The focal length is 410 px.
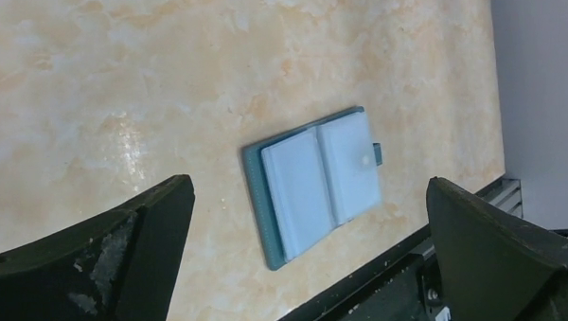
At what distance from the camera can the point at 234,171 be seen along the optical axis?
1.035 feet

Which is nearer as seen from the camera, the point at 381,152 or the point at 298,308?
the point at 298,308

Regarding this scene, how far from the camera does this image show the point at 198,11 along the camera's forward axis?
0.291m

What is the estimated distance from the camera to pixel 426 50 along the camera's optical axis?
52.1 centimetres

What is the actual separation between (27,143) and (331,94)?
0.254m

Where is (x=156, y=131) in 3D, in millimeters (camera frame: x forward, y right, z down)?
(273, -83, -20)

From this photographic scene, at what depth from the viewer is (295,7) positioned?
35.7 centimetres

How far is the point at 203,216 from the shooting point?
0.298m

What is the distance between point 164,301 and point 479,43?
0.670 m

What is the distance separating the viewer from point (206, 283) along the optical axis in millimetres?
302

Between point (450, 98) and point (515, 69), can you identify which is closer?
point (450, 98)

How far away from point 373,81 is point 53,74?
1.018 ft

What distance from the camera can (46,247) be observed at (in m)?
0.087

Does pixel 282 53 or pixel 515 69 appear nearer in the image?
pixel 282 53

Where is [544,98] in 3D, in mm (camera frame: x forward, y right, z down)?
(705, 472, -112)

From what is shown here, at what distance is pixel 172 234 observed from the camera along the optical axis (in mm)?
133

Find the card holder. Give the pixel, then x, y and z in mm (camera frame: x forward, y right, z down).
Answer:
[316, 185], at (360, 29, 21)
